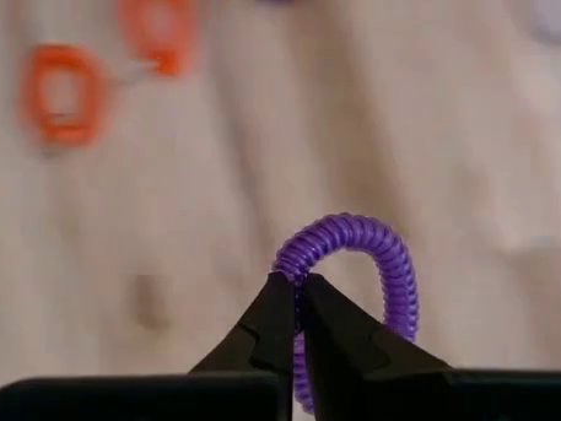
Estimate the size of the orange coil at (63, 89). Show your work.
True size ≈ 5.5 cm
Edge pixels: (57, 143), (69, 45)
Size in the image = √((69 - 57)² + (143 - 45)²) = 99 px
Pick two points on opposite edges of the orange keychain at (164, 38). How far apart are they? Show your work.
True size ≈ 3.9 cm
Edge pixels: (125, 38), (193, 38)
Size in the image = 193 - 125 = 68 px
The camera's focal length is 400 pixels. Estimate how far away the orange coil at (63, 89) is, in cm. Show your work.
Distance = focal length · true size / size in the image = 400 · 5.5 / 99 = 22.2 cm
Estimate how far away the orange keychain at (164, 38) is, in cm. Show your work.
Distance = focal length · true size / size in the image = 400 · 3.9 / 68 = 22.9 cm
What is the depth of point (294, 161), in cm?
22.4
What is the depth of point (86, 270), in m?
0.219
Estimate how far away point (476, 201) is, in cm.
22.2
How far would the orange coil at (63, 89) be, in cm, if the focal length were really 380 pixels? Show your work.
Distance = focal length · true size / size in the image = 380 · 5.5 / 99 = 21.1 cm
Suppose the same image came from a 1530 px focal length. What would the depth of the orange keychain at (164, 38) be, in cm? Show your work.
Distance = focal length · true size / size in the image = 1530 · 3.9 / 68 = 87.8 cm
